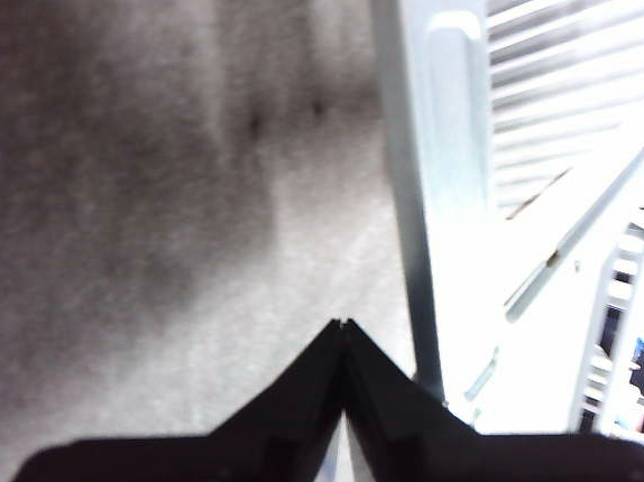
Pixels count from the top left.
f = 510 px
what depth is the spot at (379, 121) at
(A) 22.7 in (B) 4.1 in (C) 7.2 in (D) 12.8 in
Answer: (C) 7.2 in
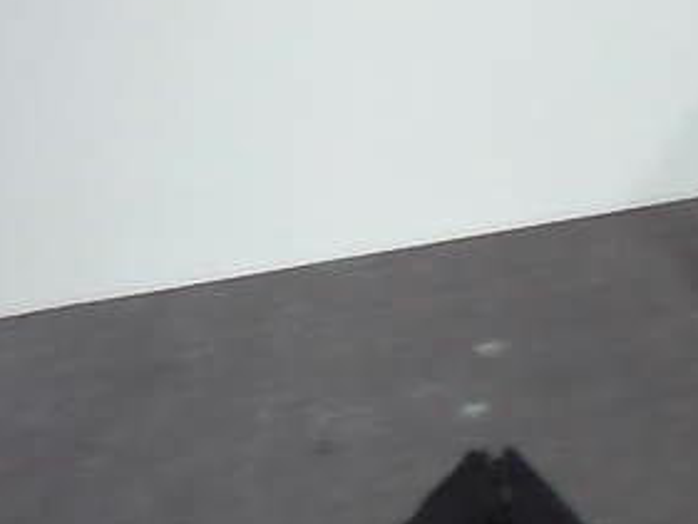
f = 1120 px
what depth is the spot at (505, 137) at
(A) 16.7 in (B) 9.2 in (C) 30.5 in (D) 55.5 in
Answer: (C) 30.5 in
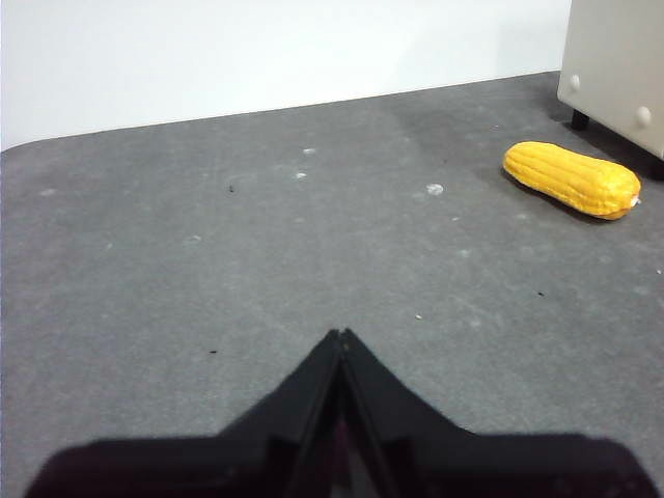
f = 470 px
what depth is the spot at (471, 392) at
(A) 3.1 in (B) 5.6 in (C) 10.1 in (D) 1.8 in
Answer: (C) 10.1 in
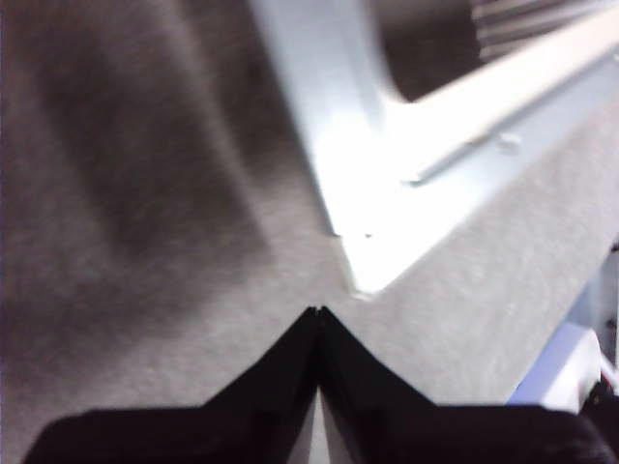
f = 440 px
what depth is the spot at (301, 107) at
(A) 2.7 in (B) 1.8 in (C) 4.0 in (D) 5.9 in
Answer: (C) 4.0 in
